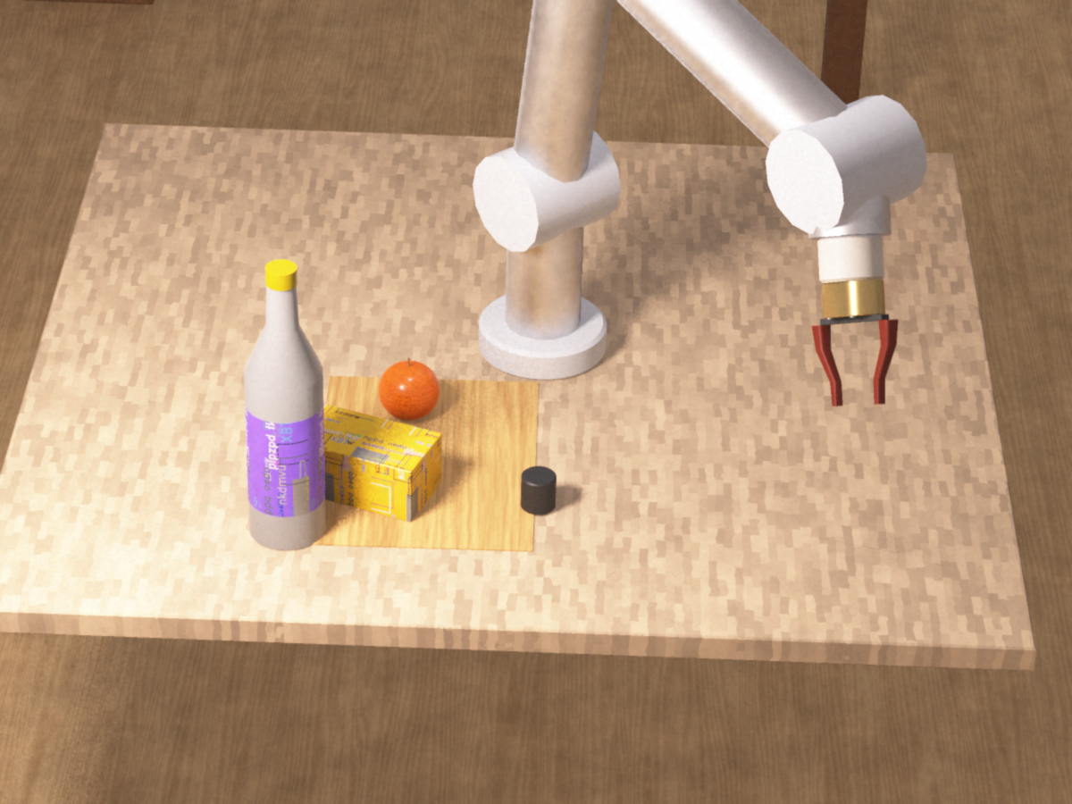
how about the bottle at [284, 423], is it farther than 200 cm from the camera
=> yes
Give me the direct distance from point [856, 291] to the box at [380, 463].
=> 50 cm
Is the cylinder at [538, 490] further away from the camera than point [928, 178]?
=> no
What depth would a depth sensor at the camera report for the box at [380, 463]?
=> 314 cm
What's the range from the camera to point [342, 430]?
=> 318 cm
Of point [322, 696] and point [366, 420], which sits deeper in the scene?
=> point [322, 696]
